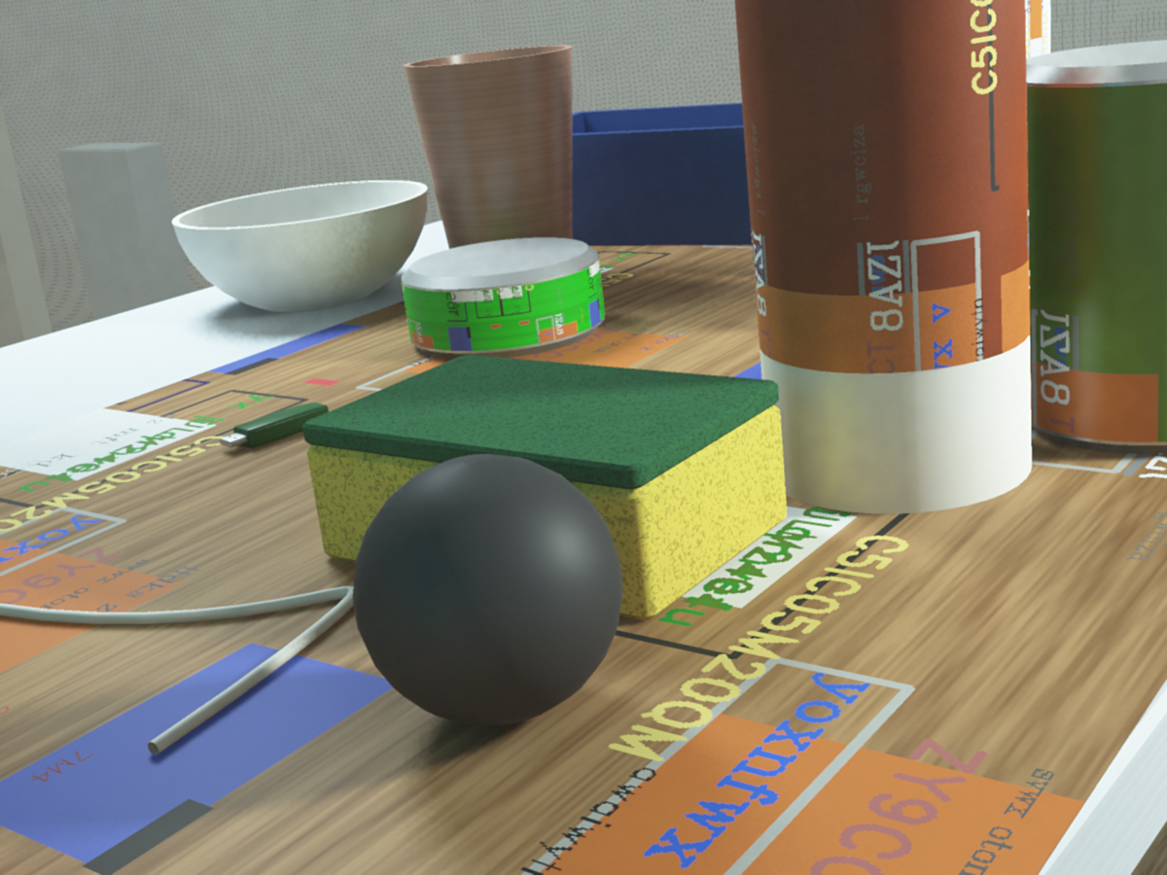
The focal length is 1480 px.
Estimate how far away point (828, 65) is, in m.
0.370
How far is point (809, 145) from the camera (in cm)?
38.0
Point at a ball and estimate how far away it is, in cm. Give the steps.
Location: (487, 589)
Opposite edges: (437, 464), (537, 714)
Span in the image = sqrt((537 - 437)^2 + (714 - 464)^2) = 269 px
Physical span ≈ 5.5 cm
Distance from the camera = focal length * physical span / span in the image = 1480 * 5.5 / 269 = 30.3 cm
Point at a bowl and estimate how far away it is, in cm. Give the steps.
Location: (305, 249)
Opposite edges: (192, 264), (420, 233)
Span in the image = sqrt((420 - 192)^2 + (264 - 233)^2) = 230 px
Physical span ≈ 11.2 cm
Distance from the camera = focal length * physical span / span in the image = 1480 * 11.2 / 230 = 72.1 cm
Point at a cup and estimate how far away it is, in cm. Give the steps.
Location: (498, 141)
Opposite edges: (425, 153), (571, 141)
Span in the image = sqrt((571 - 425)^2 + (153 - 141)^2) = 146 px
Physical span ≈ 7.0 cm
Distance from the camera = focal length * physical span / span in the image = 1480 * 7.0 / 146 = 71.0 cm
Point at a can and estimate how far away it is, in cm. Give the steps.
Location: (504, 297)
Opposite edges: (406, 312), (601, 286)
Span in the image = sqrt((601 - 406)^2 + (312 - 286)^2) = 197 px
Physical span ≈ 8.2 cm
Distance from the camera = focal length * physical span / span in the image = 1480 * 8.2 / 197 = 61.6 cm
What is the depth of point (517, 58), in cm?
67.4
